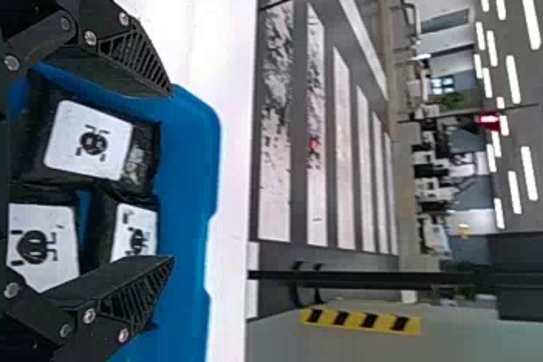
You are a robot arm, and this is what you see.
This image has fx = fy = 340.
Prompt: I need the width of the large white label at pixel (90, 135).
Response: Roughly 0.066 m.

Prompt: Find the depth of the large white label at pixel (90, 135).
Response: Roughly 0.290 m.

